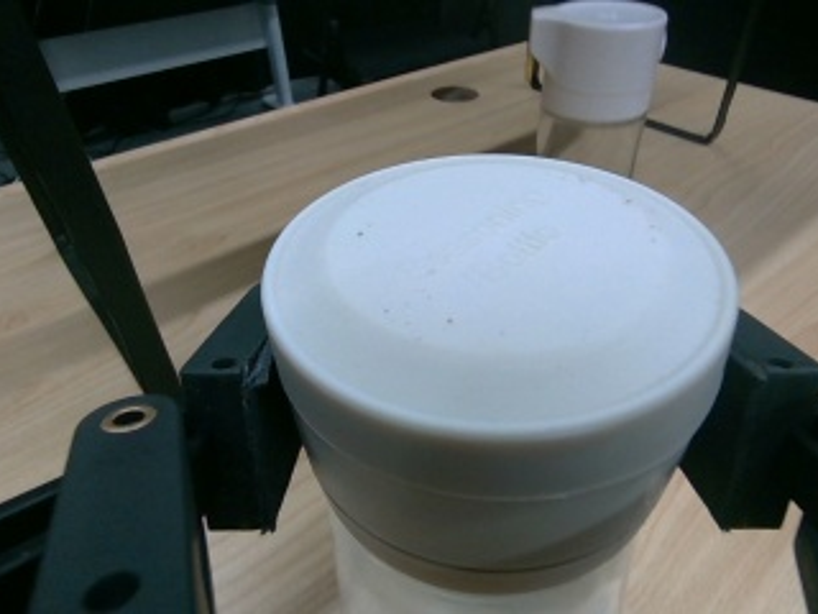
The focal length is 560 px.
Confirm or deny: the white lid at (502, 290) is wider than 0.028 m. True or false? true
